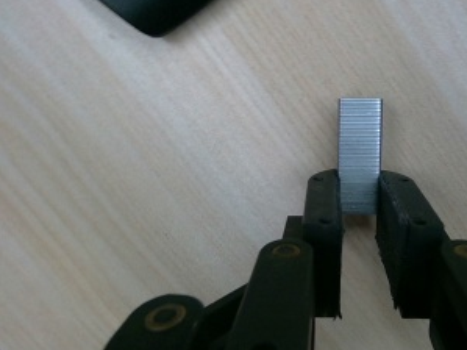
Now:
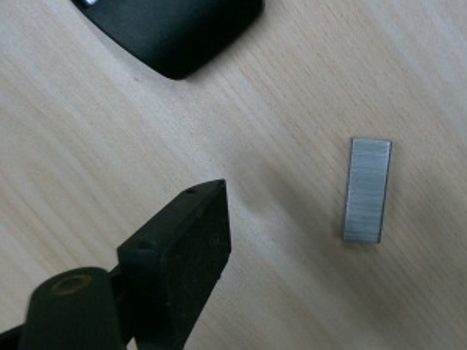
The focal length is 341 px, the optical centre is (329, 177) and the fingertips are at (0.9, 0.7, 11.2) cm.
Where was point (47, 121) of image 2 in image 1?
[15, 78]
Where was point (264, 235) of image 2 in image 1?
[243, 206]
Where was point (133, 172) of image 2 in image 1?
[108, 137]
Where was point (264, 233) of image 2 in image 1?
[244, 204]
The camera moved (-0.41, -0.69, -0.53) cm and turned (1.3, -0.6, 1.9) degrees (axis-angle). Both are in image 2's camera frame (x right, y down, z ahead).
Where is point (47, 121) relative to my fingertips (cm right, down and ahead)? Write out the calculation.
Match in image 1: (15, 78)
Lens distortion: small
Corrected for the turn = (15, 78) rotated by (-1.3, 0.6, -1.9) degrees = (20, 97)
Shift in x = 20 − 47 = -27 px
Pixels from centre = 20 − 329 = -309 px
Depth = (focal length × move right − pixels from centre × move ahead) / shift = (341 × (-0.41) − (-309) × (-0.53)) / (-27) = (-139.81 − 163.77) / (-27) = -303.58 / (-27) = 11.2 cm
Right of the camera = (x − centre x) × depth / focal length = (47 − 329) × 11.2 / 341 = -9.3 cm
Down from the camera = (y − centre y) × depth / focal length = (121 − 177) × 11.2 / 341 = -1.8 cm
Offset = (right, down, depth) − fingertips = (-9.3, -1.8, 11.2) − (0.9, 0.7, 11.2) = (-10.2, -2.5, 0.0) cm
Between the fingers? no
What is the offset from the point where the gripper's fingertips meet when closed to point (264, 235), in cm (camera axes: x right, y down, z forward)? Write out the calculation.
Match in image 1: (243, 206)
Lens distortion: small
Corrected for the turn = (243, 206) rotated by (-1.3, 0.6, -1.9) degrees = (248, 217)
Shift in y = 217 − 235 = -18 px
Pixels from centre = 217 − 177 = 40 px
Depth = (focal length × move down − pixels from centre × move ahead) / shift = (341 × (-0.69) − 40 × (-0.53)) / (-18) = (-235.29 − (-21.2)) / (-18) = -214.09 / (-18) = 11.9 cm
Right of the camera = (x − centre x) × depth / focal length = (264 − 329) × 11.9 / 341 = -2.3 cm
Down from the camera = (y − centre y) × depth / focal length = (235 − 177) × 11.9 / 341 = 2.0 cm
Offset = (right, down, depth) − fingertips = (-2.3, 2.0, 11.9) − (0.9, 0.7, 11.2) = (-3.2, 1.3, 0.7) cm
Between the fingers? maybe
